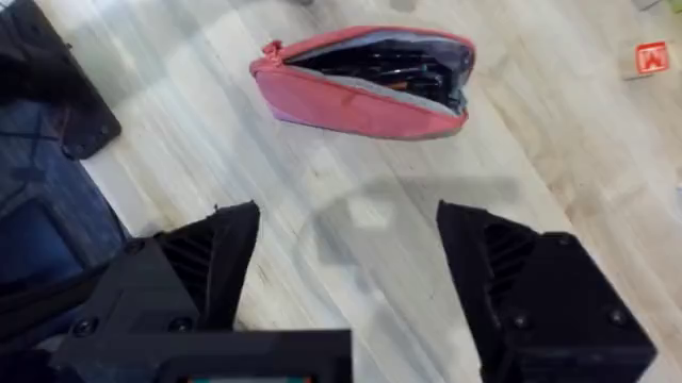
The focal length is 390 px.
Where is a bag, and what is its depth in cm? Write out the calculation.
Position in the image: (352, 101)
Edge pixels: (249, 66), (462, 90)
Size in the image = sqrt((462 - 249)**2 + (90 - 66)**2) = 214 px
Real size ~ 21.9 cm
Depth = focal length * real size / size in the image = 390 * 21.9 / 214 = 39.9 cm
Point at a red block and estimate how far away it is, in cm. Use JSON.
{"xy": [651, 59], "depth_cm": 39.7}
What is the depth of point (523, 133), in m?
0.44
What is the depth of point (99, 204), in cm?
143.6
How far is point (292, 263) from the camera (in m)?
0.47
